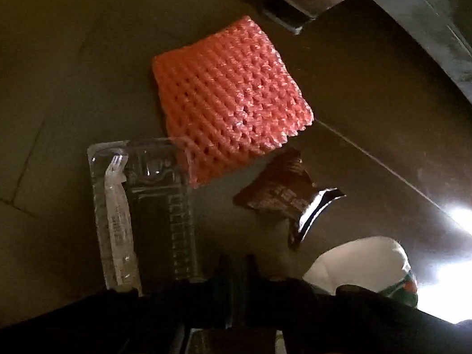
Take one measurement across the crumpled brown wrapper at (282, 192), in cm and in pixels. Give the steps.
Real size ≈ 5.4 cm
Endpoints: (260, 172), (314, 221)
Apparent size = √((314 − 260)² + (221 − 172)²) = 73 px
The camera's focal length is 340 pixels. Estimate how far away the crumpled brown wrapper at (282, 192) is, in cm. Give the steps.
Depth = focal length × real size / apparent size = 340 × 5.4 / 73 = 25.2 cm
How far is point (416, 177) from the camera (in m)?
0.318
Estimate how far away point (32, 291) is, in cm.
19.3
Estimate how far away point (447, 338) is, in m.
0.063
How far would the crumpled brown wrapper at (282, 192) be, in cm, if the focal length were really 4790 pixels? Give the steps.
Depth = focal length × real size / apparent size = 4790 × 5.4 / 73 = 354.3 cm
